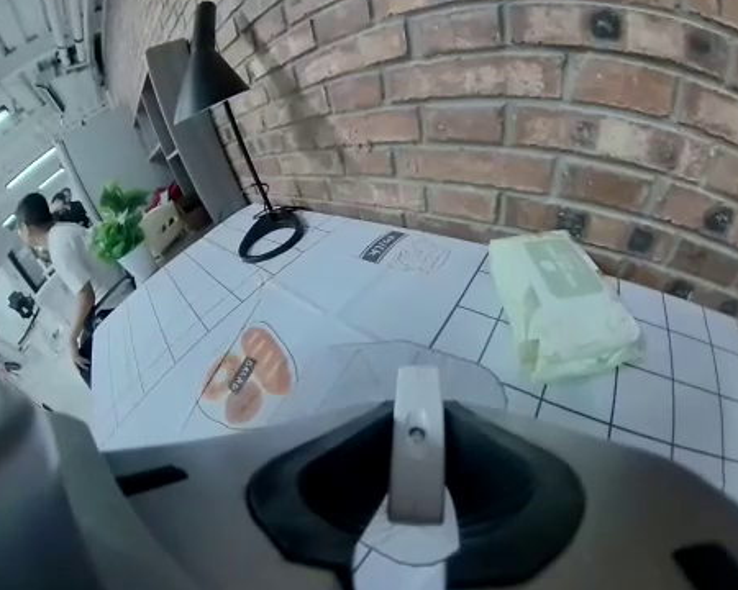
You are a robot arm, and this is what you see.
Depth ordering question: the point at column 253, row 102 in front of the point at column 392, row 300 relative to the camera?
Answer: Nope.
The point at column 279, row 136 closer than 40cm to the lens?
Answer: Nope.
Is the point at column 358, row 374 less than 20cm out from the lens?
Answer: Nope.
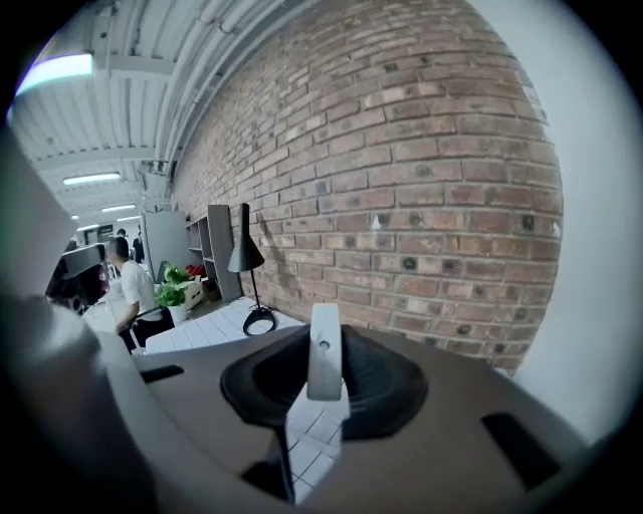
Depth ordering question: the slim pale-grey remote control seen at column 324, row 352 in front of the point at column 307, row 175 relative to the camera?
Answer: Yep.
The point at column 293, row 246 closer than 40cm to the lens?
Answer: Nope.
Is the point at column 400, row 251 less than 16cm out from the lens?
Answer: Nope.
